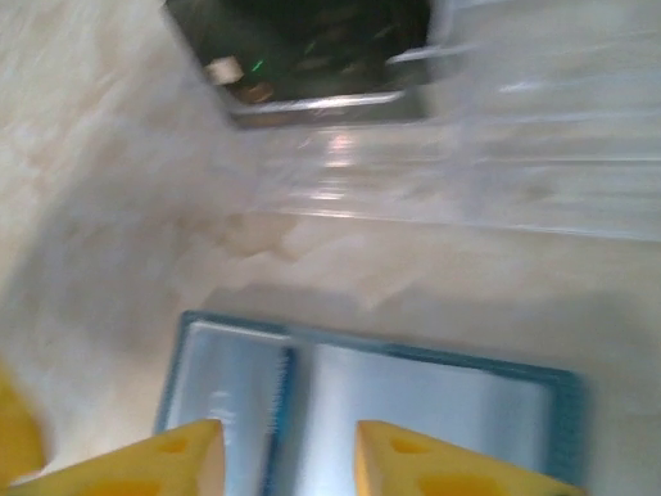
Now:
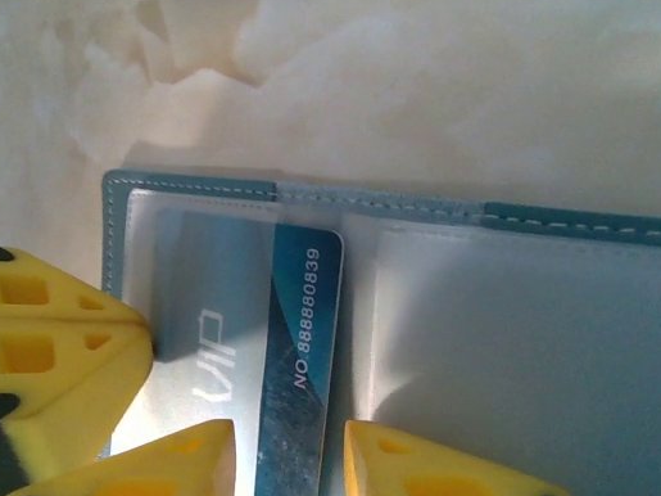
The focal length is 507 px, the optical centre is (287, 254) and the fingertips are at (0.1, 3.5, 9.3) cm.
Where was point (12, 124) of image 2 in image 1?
[130, 274]
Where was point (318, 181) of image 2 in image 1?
[310, 325]
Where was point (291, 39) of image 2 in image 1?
[314, 241]
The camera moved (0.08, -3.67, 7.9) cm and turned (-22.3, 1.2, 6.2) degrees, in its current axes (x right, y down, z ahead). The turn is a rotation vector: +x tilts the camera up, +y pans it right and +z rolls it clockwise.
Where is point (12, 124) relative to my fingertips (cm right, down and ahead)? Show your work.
Match in image 1: (130, 274)
Lens distortion: small
With the camera's turn undone = (130, 274) rotated by (22.3, -1.2, -6.2) degrees = (101, 88)
Shift in x = 101 - 12 = 89 px
Pixels from centre = 101 - 287 = -186 px
Depth = (focal length · move right - pixels from centre · move ahead) / shift = (507 · 0.08 - (-186) · 7.9) / 89 = (40.56 - (-1469.4)) / 89 = 1509.96 / 89 = 17.0 cm
Right of the camera ≈ -9.4 cm
Down from the camera ≈ -4.4 cm
From the fingertips = (right, down, depth) - fingertips = (-9.4, -4.4, 17.0) - (0.1, 3.5, 9.3) = (-9.5, -7.9, 7.7) cm
Between the fingers? no
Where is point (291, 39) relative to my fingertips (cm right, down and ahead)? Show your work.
Match in image 1: (314, 241)
Lens distortion: small, but the parallax is too slight for a reliable depth
Depth ≈ 10.4 cm
Right of the camera = (x - centre x) · depth / focal length = (291 - 287) · 10.4 / 507 = 0.1 cm
Down from the camera = (y - centre y) · depth / focal length = (39 - 254) · 10.4 / 507 = -4.4 cm
From the fingertips = (right, down, depth) - fingertips = (0.1, -4.4, 10.4) - (0.1, 3.5, 9.3) = (0.0, -7.9, 1.1) cm
Between the fingers? no
